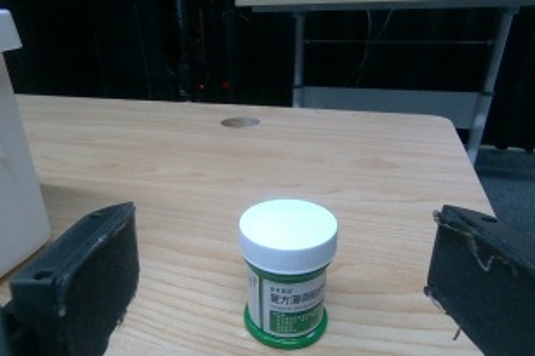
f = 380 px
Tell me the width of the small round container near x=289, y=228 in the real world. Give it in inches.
1.2
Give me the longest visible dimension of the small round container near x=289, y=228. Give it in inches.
2.6
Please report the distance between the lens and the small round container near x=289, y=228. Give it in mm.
154
